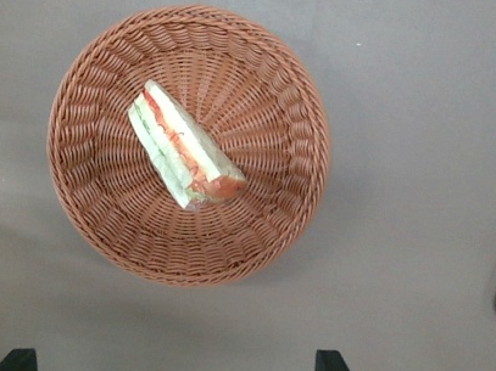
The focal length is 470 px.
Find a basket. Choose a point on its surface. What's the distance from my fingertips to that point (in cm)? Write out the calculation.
Where the fingertips would meet: at (180, 357), depth ≈ 16.3 cm
Basket: at (279, 200), depth ≈ 53.0 cm
Ahead = object depth - fingertip depth = 53.0 - 16.3 = 36.7 cm
Right of the fingertips ≈ 8.4 cm
Down from the fingertips ≈ -5.9 cm
Straight-line distance = √(ahead² + right² + down²) = √(36.7² + 8.4² + (-5.9)²) = 38.1 cm
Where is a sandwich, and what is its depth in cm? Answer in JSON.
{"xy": [184, 147], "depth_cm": 43.8}
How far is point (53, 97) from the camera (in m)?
0.535
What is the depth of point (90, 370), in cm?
63.0
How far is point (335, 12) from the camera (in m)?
0.493
